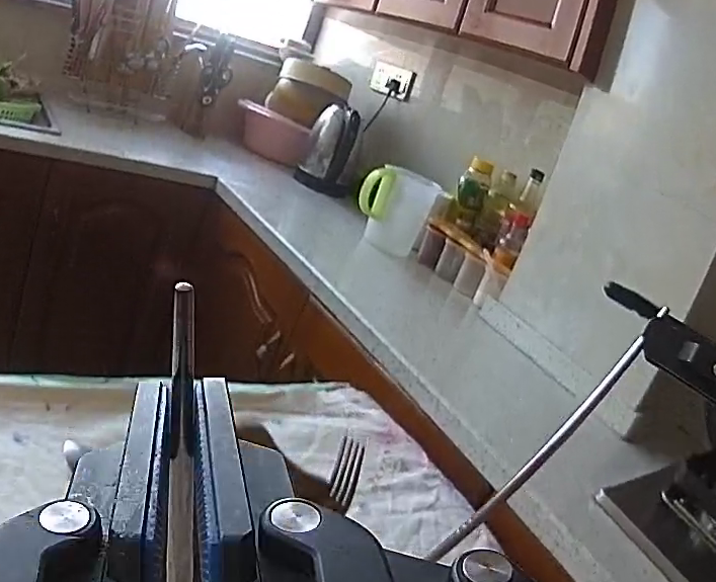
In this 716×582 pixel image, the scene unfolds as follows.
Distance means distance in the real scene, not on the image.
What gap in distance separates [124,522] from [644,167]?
99.0 centimetres

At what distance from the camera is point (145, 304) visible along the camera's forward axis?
1.39 meters

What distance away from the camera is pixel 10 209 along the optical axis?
1108mm

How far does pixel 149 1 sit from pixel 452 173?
88.2 cm

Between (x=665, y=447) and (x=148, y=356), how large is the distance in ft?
3.82

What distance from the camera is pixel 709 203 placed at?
31.94 inches

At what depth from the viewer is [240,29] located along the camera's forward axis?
1.92m

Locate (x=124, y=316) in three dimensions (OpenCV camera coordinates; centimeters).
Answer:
(-53.6, 6.3, 137.3)

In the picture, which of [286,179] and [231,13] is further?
[231,13]

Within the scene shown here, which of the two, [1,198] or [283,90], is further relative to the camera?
[283,90]

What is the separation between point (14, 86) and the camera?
1.20 m

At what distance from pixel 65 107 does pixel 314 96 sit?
66.7 centimetres

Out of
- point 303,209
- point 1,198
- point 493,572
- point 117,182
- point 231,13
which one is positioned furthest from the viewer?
point 231,13

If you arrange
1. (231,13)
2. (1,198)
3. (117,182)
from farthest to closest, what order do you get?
(231,13), (117,182), (1,198)

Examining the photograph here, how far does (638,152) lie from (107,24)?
48.89 inches

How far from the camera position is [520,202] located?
1.32 m

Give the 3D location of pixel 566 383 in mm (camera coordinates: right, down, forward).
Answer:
(349, 151, 984)

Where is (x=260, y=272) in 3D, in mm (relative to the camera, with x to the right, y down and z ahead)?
(-178, -33, 1139)

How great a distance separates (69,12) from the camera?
1424 millimetres

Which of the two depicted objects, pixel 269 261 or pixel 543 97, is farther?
pixel 543 97

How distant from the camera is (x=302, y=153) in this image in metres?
1.66

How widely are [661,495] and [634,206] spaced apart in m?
0.43

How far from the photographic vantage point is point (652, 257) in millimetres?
887
